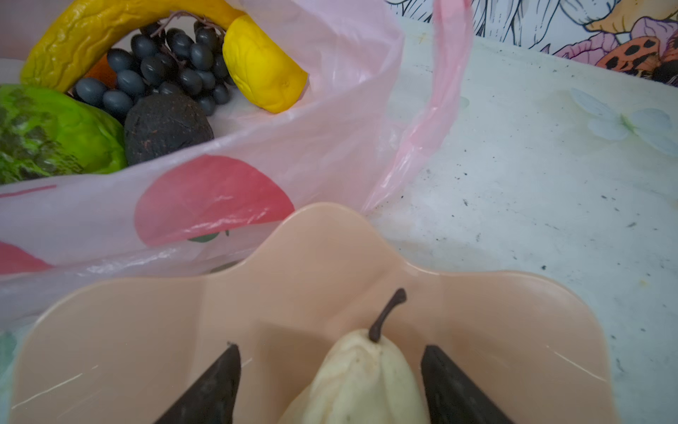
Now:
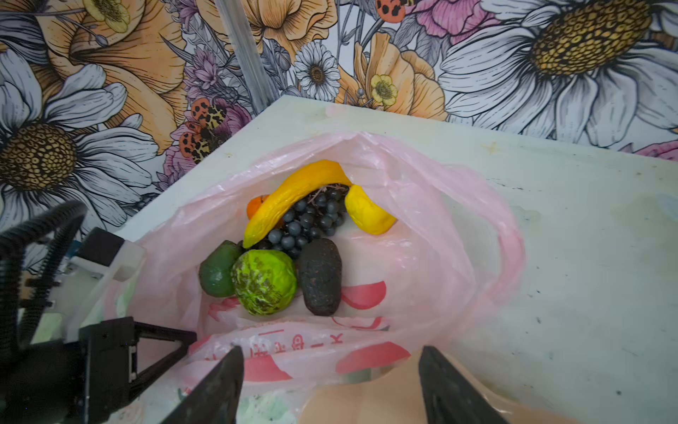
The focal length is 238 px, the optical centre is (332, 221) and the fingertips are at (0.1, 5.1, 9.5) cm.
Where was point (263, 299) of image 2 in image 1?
[34, 168]
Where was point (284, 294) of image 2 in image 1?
[92, 167]
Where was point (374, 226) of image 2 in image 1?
[266, 88]
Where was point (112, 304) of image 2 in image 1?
out of view
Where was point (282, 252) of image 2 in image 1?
[99, 109]
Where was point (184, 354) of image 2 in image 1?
out of view
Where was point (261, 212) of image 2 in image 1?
[50, 33]
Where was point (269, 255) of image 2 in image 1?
[55, 95]
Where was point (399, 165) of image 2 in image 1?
out of view
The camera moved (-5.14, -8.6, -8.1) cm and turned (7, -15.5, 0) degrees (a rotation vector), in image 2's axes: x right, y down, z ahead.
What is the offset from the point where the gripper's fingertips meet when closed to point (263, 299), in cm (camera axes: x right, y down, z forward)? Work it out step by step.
Same point in image 1: (34, 168)
Lens distortion: small
Without the rotation = (34, 168) rotated by (-7, 15.5, 0) degrees = (163, 207)
Disparity in x = 163 − 263 = -100 px
Pixels from centre = 163 − 332 = -169 px
Depth = (focal length × move right − pixels from centre × move ahead) ÷ disparity = (238 × (-5.14) − (-169) × (-8.1)) ÷ (-100) = (-1223.32 − 1368.9) ÷ (-100) = -2592.22 ÷ (-100) = 25.9 cm
Right of the camera ≈ -7.6 cm
Down from the camera ≈ 7.9 cm
From the fingertips = (right, down, depth) − fingertips = (-7.6, 7.9, 25.9) − (0.1, 5.1, 9.5) = (-7.7, 2.8, 16.4) cm
Would the fingertips close on that exact spot? no
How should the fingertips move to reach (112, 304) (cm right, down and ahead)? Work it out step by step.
Same point in image 1: out of view, so can't triangulate
Depth ≈ 20.5 cm
Right of the camera ≈ -19.0 cm
Down from the camera ≈ 6.6 cm
From the fingertips = (right, down, depth) − fingertips = (-19.0, 6.6, 20.5) − (0.1, 5.1, 9.5) = (-19.1, 1.5, 11.0) cm
Would the fingertips close on that exact spot? no
